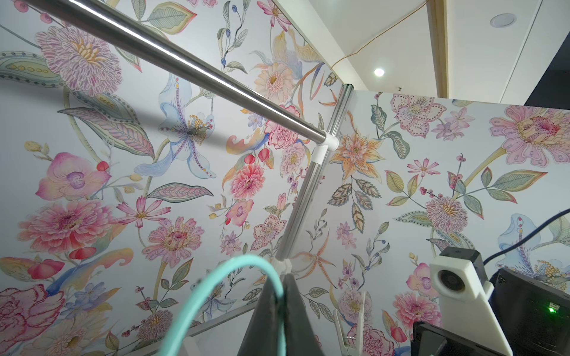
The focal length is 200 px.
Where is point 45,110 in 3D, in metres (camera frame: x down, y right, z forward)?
(-0.093, -0.376, 0.316)

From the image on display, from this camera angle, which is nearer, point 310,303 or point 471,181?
point 471,181

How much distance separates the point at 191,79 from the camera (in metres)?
0.193

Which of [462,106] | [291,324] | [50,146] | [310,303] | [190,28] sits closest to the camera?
[291,324]

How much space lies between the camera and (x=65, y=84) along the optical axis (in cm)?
32.0

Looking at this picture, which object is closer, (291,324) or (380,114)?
(291,324)

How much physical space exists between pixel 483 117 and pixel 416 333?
62.4 centimetres

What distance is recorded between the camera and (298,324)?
6.5 cm

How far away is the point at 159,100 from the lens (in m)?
0.414

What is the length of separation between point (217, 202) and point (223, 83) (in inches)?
17.51

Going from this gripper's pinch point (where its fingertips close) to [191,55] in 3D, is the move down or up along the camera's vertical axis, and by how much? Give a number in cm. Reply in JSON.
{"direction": "up", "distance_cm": 15.1}

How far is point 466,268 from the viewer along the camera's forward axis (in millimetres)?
182

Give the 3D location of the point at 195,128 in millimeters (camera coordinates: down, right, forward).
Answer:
(-103, -210, 483)

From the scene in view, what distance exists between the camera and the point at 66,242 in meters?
0.386

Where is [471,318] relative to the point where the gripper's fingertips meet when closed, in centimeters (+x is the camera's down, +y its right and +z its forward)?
(7.8, 17.8, 9.2)

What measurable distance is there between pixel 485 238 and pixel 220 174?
0.728 m

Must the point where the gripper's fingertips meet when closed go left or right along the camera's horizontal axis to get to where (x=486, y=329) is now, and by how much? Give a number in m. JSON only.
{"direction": "right", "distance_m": 0.185}

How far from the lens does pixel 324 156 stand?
0.381 metres

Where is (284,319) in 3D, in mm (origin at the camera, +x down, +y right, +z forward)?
(51, 1, 74)

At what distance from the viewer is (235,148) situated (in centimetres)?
58.0

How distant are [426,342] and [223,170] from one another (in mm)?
519

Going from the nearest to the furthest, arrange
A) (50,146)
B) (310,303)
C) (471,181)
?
(50,146) → (471,181) → (310,303)

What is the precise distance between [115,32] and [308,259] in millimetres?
853

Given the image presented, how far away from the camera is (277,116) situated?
0.274m

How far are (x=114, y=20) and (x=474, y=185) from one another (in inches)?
30.81

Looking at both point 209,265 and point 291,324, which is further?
point 209,265

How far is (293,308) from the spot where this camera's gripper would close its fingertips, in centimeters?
2.4
